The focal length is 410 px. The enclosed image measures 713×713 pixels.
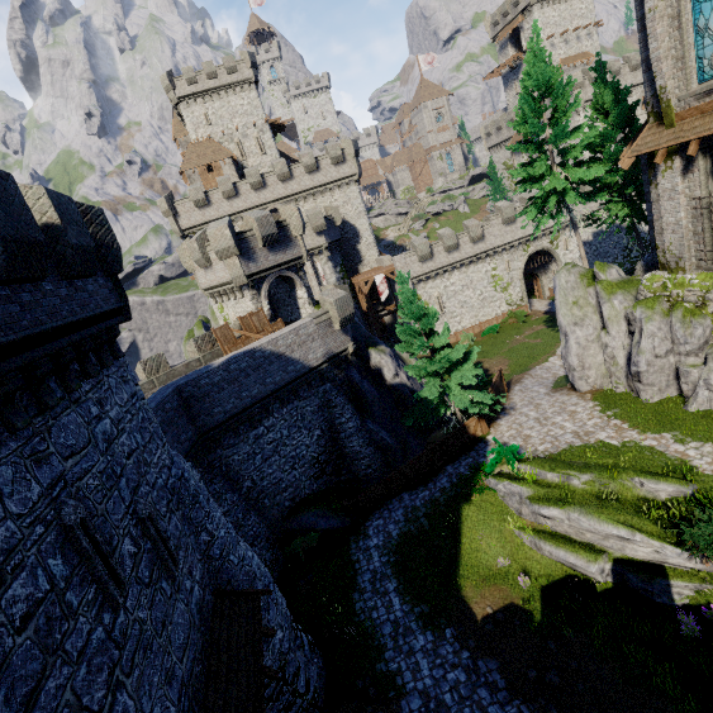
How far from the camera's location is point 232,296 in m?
26.2

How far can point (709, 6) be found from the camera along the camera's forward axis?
1470 centimetres

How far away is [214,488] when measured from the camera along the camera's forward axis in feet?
61.9

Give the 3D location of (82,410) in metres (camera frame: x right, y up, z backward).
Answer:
(-5.63, -1.11, -8.14)

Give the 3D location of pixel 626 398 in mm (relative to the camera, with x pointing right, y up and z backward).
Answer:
(13206, -2024, -20489)

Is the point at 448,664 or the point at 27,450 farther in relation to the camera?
the point at 448,664

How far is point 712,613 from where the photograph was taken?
1235 centimetres

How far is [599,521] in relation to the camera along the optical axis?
554 inches

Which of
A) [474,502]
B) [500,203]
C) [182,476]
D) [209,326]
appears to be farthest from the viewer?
[209,326]

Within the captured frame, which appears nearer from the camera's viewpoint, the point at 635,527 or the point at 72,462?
the point at 72,462

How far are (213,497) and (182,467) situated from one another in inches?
291

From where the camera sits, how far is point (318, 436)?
935 inches

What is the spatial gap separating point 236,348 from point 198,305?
5864 centimetres

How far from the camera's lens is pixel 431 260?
41.8m

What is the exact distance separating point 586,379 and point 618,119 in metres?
15.2

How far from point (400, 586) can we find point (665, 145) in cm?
2155

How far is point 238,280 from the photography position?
24.4m

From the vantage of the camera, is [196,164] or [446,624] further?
[196,164]

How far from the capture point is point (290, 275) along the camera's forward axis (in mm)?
26987

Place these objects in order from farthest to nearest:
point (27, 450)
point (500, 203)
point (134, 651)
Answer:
point (500, 203) > point (134, 651) > point (27, 450)

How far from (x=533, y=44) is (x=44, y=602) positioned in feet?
94.6

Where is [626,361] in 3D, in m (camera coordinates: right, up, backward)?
(13.47, -0.22, -20.85)

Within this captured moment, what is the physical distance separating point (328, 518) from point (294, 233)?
58.4ft
